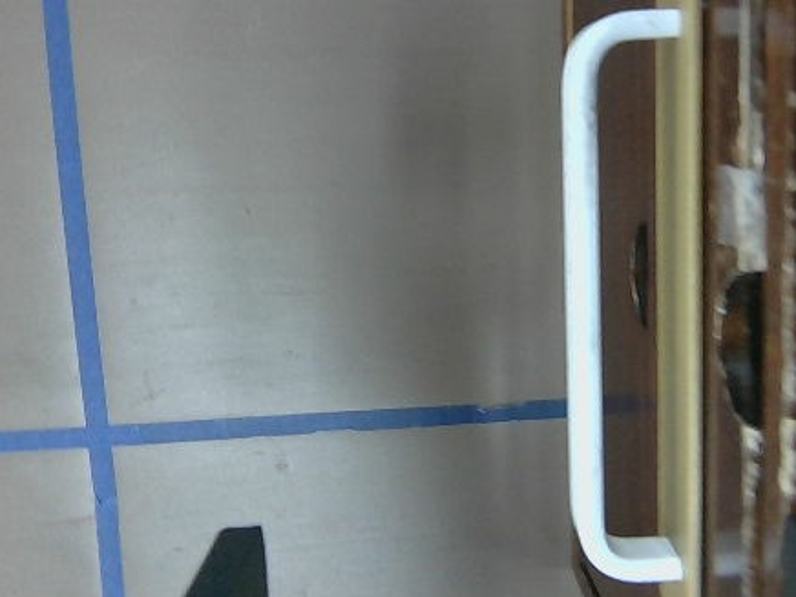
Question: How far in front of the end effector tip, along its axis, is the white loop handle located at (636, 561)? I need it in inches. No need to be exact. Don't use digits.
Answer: Three inches.

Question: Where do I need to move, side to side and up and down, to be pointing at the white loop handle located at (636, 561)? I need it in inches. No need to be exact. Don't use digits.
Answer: Right two inches, down two inches.

